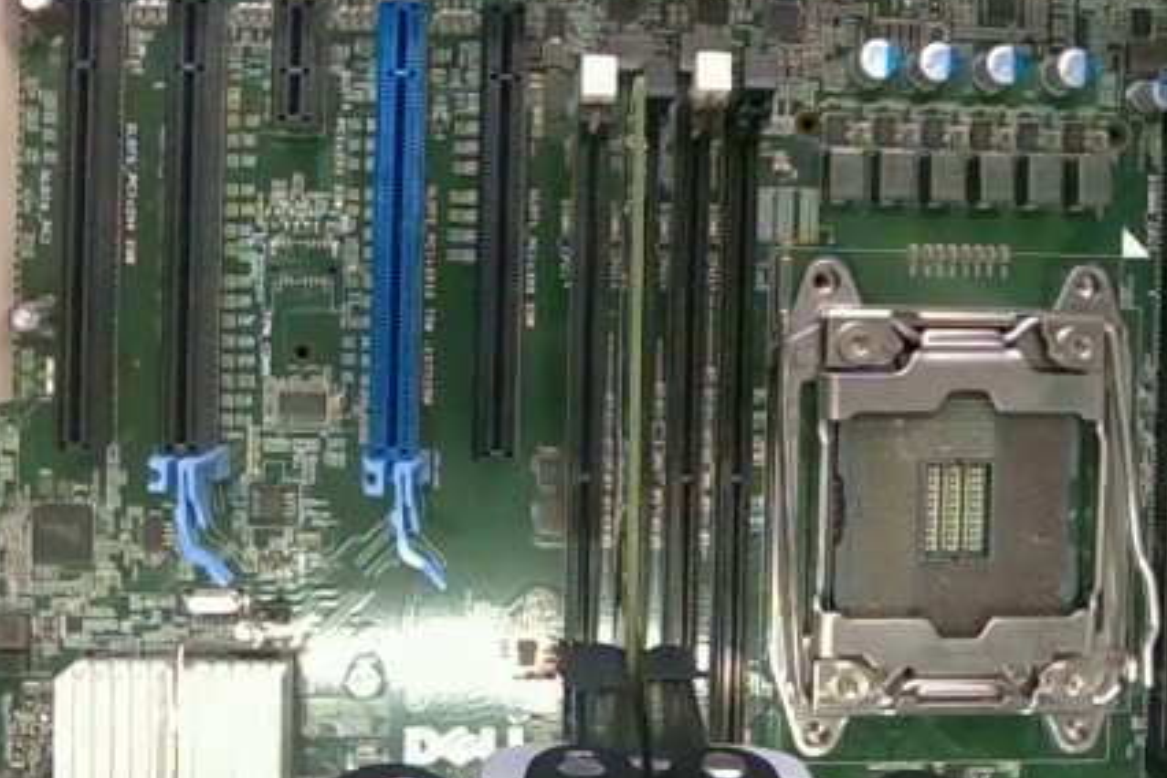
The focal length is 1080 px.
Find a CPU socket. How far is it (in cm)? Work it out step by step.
Pixel: (957, 565)
Edges: (964, 310), (964, 710)
Size in pixels = 710 - 310 = 400 px
Real size ≈ 8.3 cm
Depth = focal length * real size / size in pixels = 1080 * 8.3 / 400 = 22.4 cm
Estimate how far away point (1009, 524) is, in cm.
22.3
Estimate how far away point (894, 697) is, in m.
0.22
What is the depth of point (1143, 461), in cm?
22.7
